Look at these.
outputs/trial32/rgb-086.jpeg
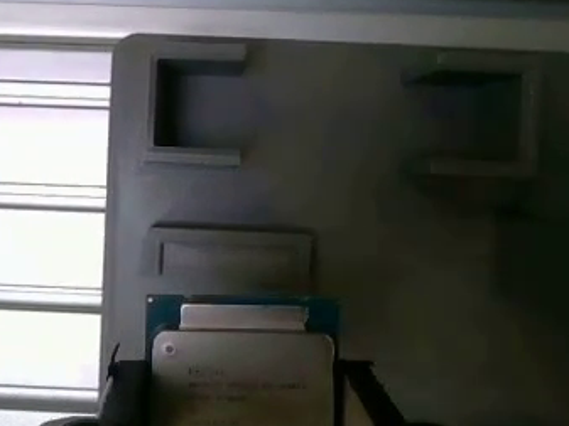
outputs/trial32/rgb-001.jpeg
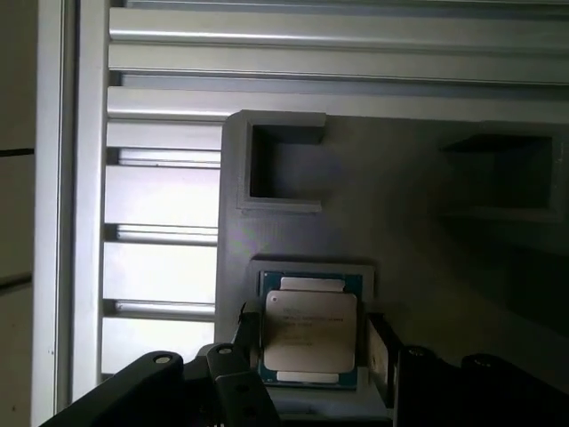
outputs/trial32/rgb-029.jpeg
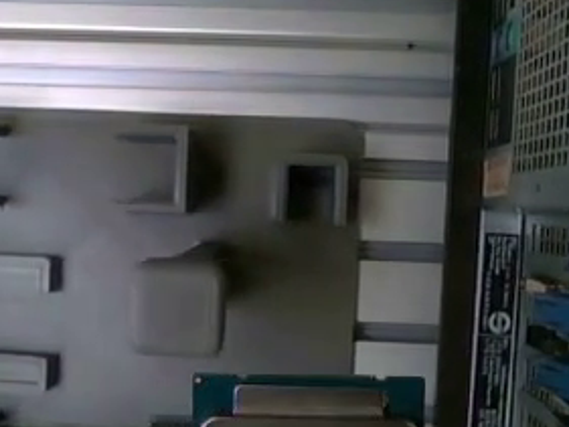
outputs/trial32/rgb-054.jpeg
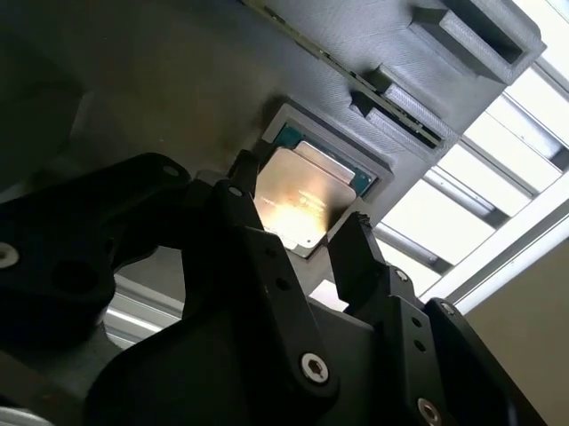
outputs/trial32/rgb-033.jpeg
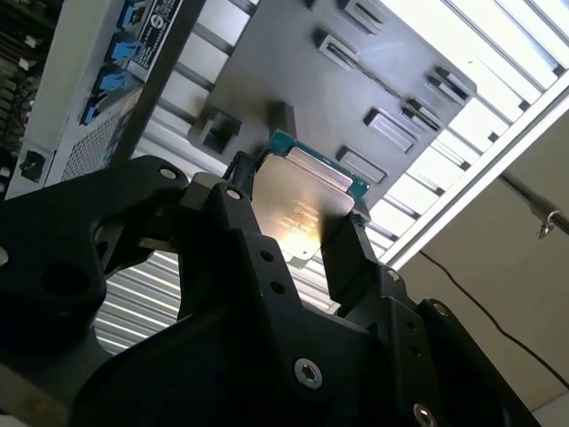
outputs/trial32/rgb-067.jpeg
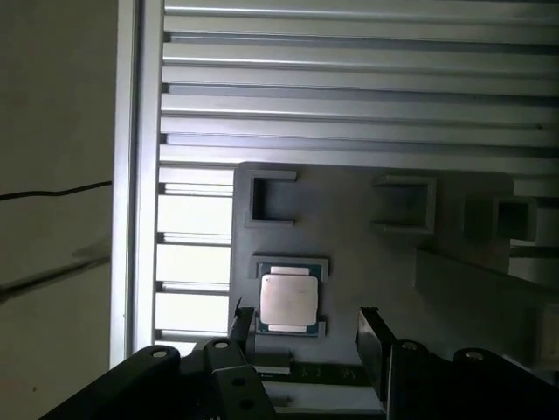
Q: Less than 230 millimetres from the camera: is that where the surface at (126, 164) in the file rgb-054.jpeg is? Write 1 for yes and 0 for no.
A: 1
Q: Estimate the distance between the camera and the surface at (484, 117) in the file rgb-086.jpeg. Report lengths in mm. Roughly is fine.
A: Close to 252 millimetres.
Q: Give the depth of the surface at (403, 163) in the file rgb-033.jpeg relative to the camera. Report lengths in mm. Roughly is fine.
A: Looks like 388 millimetres.
